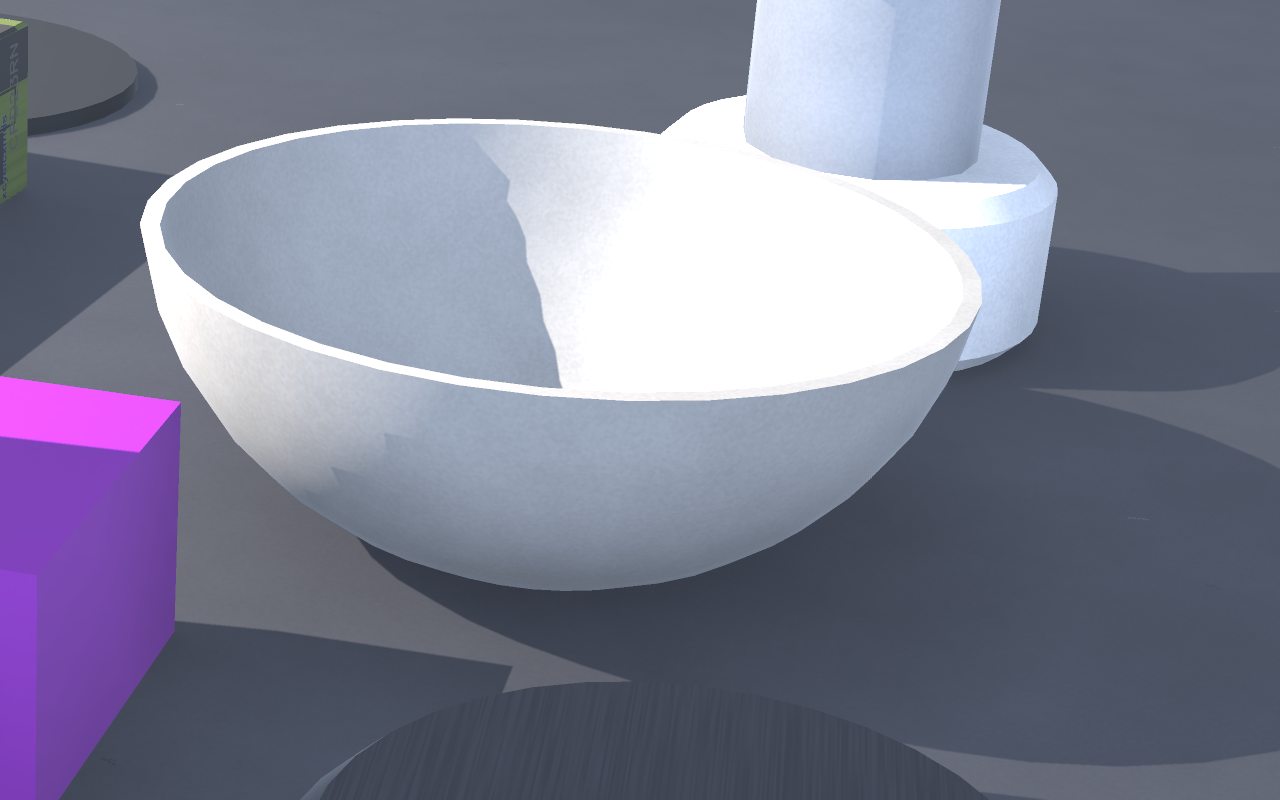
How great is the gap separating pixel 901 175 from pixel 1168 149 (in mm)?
190

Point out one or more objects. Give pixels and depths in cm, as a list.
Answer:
- bowl (561, 308): 47.1 cm

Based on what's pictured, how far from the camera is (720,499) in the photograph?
37.1 centimetres

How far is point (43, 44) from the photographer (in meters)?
0.649

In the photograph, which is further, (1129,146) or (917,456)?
(1129,146)

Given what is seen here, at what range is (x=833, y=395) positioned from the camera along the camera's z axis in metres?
0.368

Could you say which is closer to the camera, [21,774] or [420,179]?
[21,774]

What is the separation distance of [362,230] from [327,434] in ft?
0.324

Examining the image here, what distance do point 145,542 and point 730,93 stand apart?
1.143 feet

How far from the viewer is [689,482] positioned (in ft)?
1.201

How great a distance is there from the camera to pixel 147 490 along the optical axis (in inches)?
14.08

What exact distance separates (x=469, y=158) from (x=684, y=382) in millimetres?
56

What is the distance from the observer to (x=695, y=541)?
1.245 ft

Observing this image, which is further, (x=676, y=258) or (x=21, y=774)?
(x=676, y=258)

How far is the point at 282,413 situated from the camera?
1.220ft

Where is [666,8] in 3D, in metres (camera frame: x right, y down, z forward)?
(0.008, -0.113, 0.761)

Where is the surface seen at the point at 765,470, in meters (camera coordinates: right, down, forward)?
(0.018, 0.010, 0.370)

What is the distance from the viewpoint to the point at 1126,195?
0.630 metres
